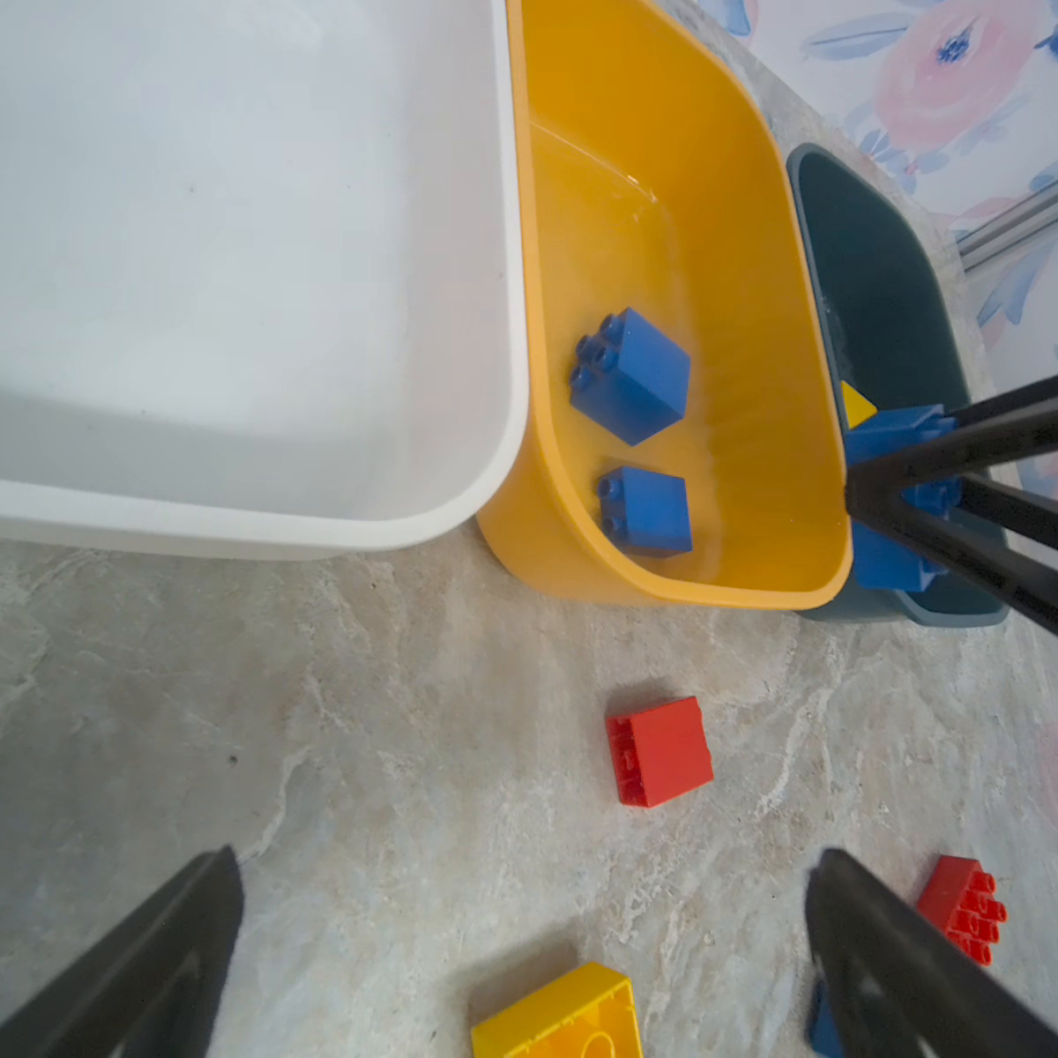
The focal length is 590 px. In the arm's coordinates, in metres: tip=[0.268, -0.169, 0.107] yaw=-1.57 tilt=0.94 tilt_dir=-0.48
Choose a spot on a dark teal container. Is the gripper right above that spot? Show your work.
Dark teal container: at (891, 350)
Spot straight below the gripper: (335, 831)
Error right in the image ≈ 0.331 m
Error up in the image ≈ 0.259 m
Image right, in the arm's axes = (cos(yaw), sin(yaw)) = (cos(-1.57), sin(-1.57)) = (0.001, -1.000)
Image up, in the arm's axes = (-sin(yaw), cos(yaw)) = (1.000, 0.001)
Move = error right × image right + error up × image up = 0.331 × (0.001, -1.000) + 0.259 × (1.000, 0.001) = (0.259, -0.331) m
New position = tip + move = (0.268, -0.169) + (0.259, -0.331) = (0.527, -0.500) m
Distance to move = √(0.259² + (-0.331)²) = 0.420 m
Lined up (within 0.02 m)? 0.420 ≥ 0.02, so no
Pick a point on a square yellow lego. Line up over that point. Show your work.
Square yellow lego: at (574, 1019)
Spot straight below the gripper: (335, 831)
Error right in the image ≈ 0.070 m
Error up in the image ≈ -0.050 m
Image right, in the arm's axes = (cos(yaw), sin(yaw)) = (cos(-1.57), sin(-1.57)) = (0.001, -1.000)
Image up, in the arm's axes = (-sin(yaw), cos(yaw)) = (1.000, 0.001)
Move = error right × image right + error up × image up = 0.070 × (0.001, -1.000) + (-0.050) × (1.000, 0.001) = (-0.050, -0.070) m
New position = tip + move = (0.268, -0.169) + (-0.050, -0.070) = (0.218, -0.239) m
Distance to move = √((-0.050)² + (-0.070)²) = 0.086 m
Lined up to begin with (within 0.02 m)? 0.086 ≥ 0.02, so no
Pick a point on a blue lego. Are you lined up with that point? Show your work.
Blue lego: at (633, 365)
Spot straight below the gripper: (335, 831)
Error right in the image ≈ 0.093 m
Error up in the image ≈ 0.159 m
Image right, in the arm's axes = (cos(yaw), sin(yaw)) = (cos(-1.57), sin(-1.57)) = (0.001, -1.000)
Image up, in the arm's axes = (-sin(yaw), cos(yaw)) = (1.000, 0.001)
Move = error right × image right + error up × image up = 0.093 × (0.001, -1.000) + 0.159 × (1.000, 0.001) = (0.159, -0.093) m
New position = tip + move = (0.268, -0.169) + (0.159, -0.093) = (0.427, -0.262) m
Distance to move = √(0.159² + (-0.093)²) = 0.184 m
Lined up (within 0.02 m)? 0.184 ≥ 0.02, so no
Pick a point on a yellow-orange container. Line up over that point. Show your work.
Yellow-orange container: at (656, 207)
Spot straight below the gripper: (335, 831)
Error right in the image ≈ 0.142 m
Error up in the image ≈ 0.287 m
Image right, in the arm's axes = (cos(yaw), sin(yaw)) = (cos(-1.57), sin(-1.57)) = (0.001, -1.000)
Image up, in the arm's axes = (-sin(yaw), cos(yaw)) = (1.000, 0.001)
Move = error right × image right + error up × image up = 0.142 × (0.001, -1.000) + 0.287 × (1.000, 0.001) = (0.287, -0.142) m
New position = tip + move = (0.268, -0.169) + (0.287, -0.142) = (0.555, -0.311) m
Distance to move = √(0.287² + (-0.142)²) = 0.320 m
Lined up to begin with (within 0.02 m)? 0.320 ≥ 0.02, so no
